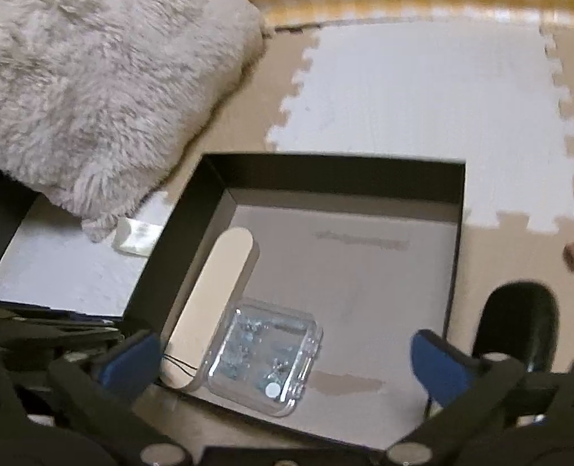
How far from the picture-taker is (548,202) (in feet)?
0.909

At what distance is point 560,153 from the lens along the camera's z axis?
0.972 ft

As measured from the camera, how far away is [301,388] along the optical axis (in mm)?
259

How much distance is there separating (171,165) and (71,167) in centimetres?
10.2

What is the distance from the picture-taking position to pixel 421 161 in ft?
0.821

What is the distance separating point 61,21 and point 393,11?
0.383 m

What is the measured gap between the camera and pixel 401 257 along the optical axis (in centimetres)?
29.3

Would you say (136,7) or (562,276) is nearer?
(562,276)

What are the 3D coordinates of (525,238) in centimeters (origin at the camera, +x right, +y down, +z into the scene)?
(17.3, 0.4, 27.0)

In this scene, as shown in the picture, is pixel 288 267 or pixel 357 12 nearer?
pixel 288 267

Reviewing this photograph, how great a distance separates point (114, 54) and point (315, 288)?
27.7cm

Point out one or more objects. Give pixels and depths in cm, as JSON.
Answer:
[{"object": "black open box", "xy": [337, 167], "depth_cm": 28.5}, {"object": "black oval case", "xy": [515, 325], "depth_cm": 21.0}, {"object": "flat beige oblong stick", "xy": [213, 291], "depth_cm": 31.1}, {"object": "fluffy cream cushion", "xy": [55, 37], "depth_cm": 30.5}]

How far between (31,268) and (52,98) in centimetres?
21.1

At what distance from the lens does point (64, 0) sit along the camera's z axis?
29.9cm

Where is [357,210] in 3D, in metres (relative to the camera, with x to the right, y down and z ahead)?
(0.054, -0.017, 0.317)

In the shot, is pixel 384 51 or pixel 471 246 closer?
pixel 471 246

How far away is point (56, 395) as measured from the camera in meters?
0.073

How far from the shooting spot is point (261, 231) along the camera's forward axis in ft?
1.134
